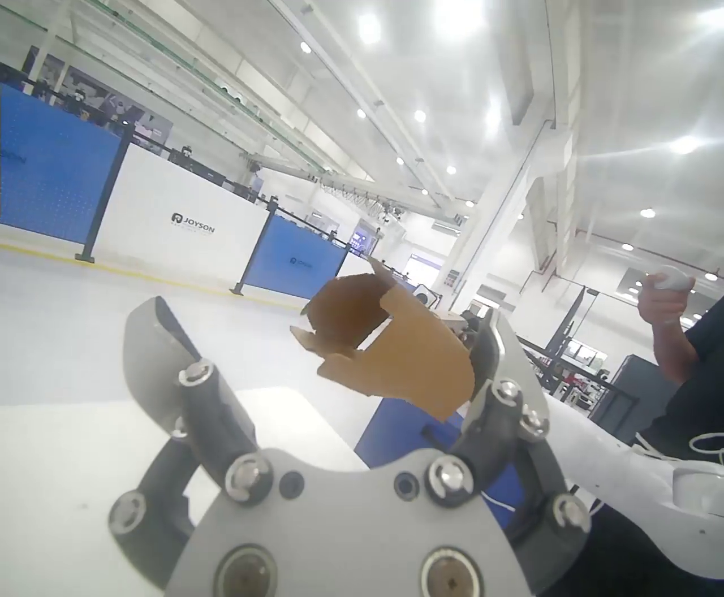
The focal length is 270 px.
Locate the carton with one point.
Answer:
(408, 356)

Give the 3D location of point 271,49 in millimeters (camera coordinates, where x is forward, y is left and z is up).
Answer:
(4512, 1400, 4376)

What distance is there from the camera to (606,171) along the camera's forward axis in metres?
5.179

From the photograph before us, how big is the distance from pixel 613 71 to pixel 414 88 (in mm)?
3126

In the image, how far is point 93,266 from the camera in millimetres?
2250

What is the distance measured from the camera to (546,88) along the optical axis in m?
4.583

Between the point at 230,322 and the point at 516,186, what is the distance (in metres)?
5.743

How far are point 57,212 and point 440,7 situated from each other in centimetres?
485.2

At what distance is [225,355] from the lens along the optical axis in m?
1.993

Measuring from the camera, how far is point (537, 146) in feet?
16.568

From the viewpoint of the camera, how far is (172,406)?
0.079 meters

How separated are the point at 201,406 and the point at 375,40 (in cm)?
523.0

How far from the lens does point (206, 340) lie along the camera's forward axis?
81.09 inches

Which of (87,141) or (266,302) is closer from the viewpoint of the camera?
(87,141)

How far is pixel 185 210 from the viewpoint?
2.644 meters

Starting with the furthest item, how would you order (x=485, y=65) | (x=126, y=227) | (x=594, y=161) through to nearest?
1. (x=594, y=161)
2. (x=485, y=65)
3. (x=126, y=227)

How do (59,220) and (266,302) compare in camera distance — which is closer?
(59,220)

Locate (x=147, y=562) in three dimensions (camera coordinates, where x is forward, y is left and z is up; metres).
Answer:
(0.055, 0.046, -0.060)
